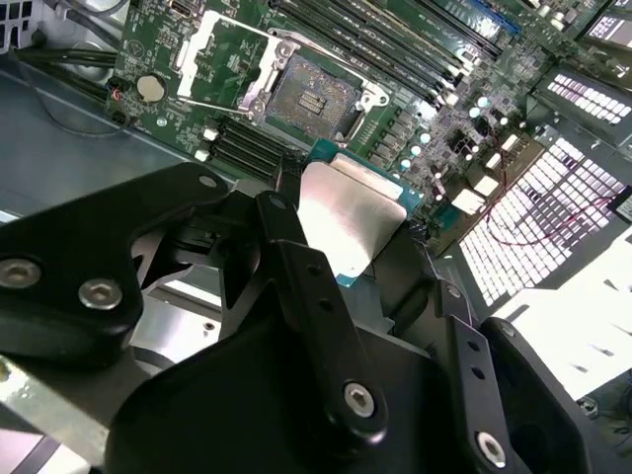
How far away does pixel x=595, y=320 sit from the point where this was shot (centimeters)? 46.6 centimeters
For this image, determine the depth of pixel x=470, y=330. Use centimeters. 9.6 centimeters
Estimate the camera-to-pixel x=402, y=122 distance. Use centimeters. 31.1 centimeters
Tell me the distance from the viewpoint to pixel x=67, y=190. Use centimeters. 24.1 centimeters
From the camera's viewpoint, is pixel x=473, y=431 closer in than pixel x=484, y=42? yes
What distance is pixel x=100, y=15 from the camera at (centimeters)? 28.7 centimeters
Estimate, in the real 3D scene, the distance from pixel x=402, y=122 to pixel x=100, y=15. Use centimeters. 24.1 centimeters
